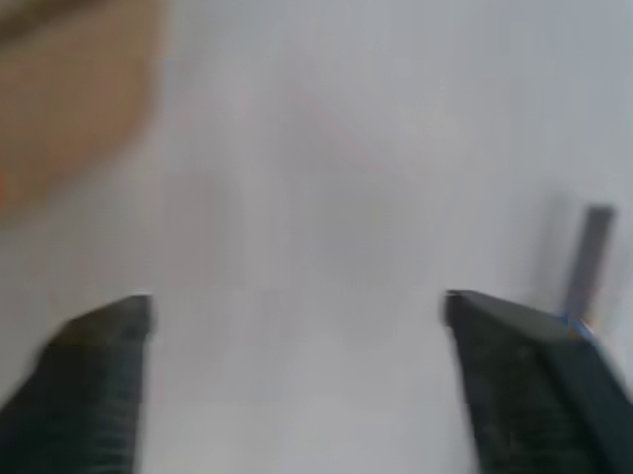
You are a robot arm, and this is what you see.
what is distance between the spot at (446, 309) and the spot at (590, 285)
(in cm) about 9.8 centimeters
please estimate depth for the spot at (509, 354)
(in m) about 0.081 meters
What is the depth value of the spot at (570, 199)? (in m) about 0.209 meters
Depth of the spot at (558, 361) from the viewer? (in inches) about 2.9 inches
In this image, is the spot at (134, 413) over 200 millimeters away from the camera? nope
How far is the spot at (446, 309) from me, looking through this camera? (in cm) about 10.8 centimeters
